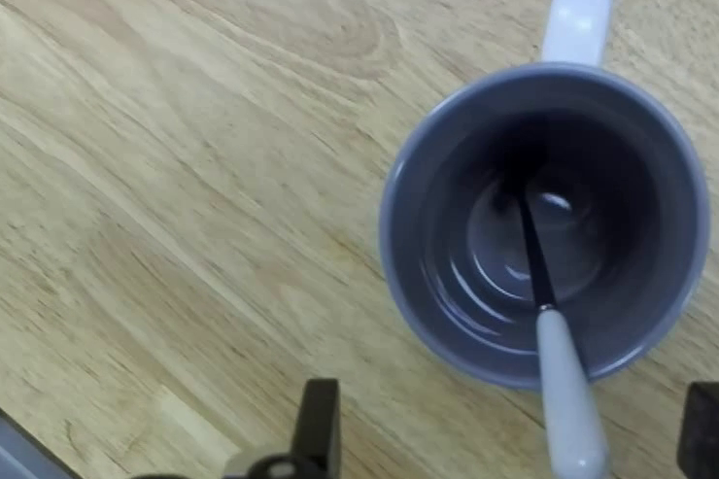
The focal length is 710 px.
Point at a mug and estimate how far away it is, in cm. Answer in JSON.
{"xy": [633, 295], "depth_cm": 20.9}
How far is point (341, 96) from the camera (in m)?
0.318
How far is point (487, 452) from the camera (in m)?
0.324
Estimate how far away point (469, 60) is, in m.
0.305
